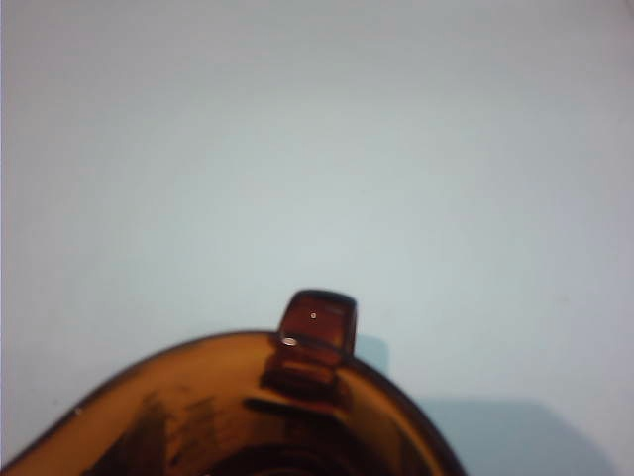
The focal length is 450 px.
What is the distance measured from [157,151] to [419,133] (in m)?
0.104

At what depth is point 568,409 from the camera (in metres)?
0.113

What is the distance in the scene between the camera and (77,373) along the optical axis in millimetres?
130

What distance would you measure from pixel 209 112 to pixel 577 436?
0.170 metres

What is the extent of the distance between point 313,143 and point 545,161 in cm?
8.4

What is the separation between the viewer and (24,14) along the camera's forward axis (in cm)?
25.4

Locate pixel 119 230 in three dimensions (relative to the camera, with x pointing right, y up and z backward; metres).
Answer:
(-0.071, 0.002, -0.159)

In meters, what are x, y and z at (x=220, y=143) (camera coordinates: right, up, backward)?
(-0.041, 0.037, -0.180)

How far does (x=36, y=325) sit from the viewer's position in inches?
5.49

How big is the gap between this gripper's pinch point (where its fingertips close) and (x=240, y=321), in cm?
4.3

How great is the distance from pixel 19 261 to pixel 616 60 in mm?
242

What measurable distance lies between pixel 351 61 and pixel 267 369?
0.532 ft

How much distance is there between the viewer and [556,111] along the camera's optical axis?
0.173m

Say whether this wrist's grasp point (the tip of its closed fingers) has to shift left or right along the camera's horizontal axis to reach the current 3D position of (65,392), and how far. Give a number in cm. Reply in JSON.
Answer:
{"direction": "left", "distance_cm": 6.3}

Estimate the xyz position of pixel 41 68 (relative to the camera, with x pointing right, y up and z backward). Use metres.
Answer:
(-0.137, 0.082, -0.220)

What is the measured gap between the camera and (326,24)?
22.1cm

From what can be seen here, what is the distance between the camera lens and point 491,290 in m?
0.134

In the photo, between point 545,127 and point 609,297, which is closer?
point 609,297

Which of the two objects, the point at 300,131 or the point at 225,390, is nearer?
the point at 225,390

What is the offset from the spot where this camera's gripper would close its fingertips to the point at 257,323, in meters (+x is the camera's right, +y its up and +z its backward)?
(-0.011, 0.011, -0.038)

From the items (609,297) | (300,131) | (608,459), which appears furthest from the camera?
(300,131)

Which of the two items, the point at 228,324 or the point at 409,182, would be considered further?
the point at 409,182

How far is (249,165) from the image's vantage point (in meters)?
0.172

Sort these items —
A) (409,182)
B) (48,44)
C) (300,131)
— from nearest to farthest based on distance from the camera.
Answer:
1. (409,182)
2. (300,131)
3. (48,44)

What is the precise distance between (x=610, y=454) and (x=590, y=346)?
0.089ft

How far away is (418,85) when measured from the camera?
0.189 metres

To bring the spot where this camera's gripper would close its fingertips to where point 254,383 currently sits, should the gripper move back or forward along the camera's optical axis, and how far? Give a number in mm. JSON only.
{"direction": "back", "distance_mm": 17}
